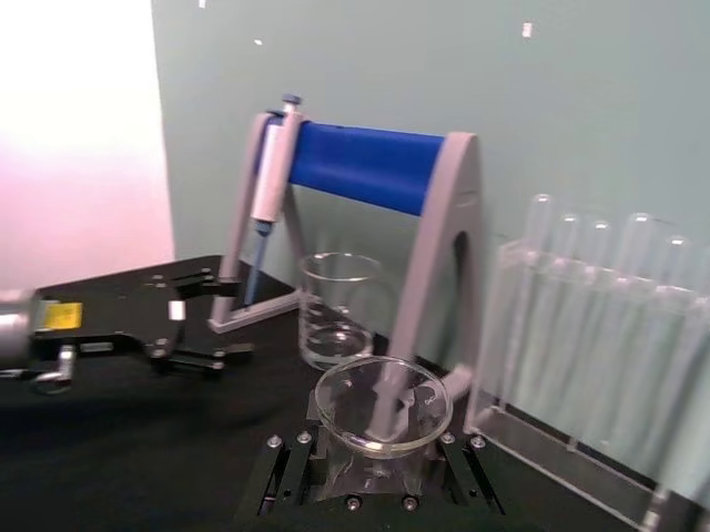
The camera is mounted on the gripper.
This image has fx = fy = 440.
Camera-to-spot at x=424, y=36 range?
approx. 17.4 in

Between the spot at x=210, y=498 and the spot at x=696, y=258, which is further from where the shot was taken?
the spot at x=210, y=498

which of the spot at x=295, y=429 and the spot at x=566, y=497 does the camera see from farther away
the spot at x=295, y=429

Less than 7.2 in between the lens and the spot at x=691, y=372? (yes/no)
no

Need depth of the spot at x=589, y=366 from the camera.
approx. 15.3 in

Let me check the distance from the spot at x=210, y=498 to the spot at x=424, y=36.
approx. 18.2 in

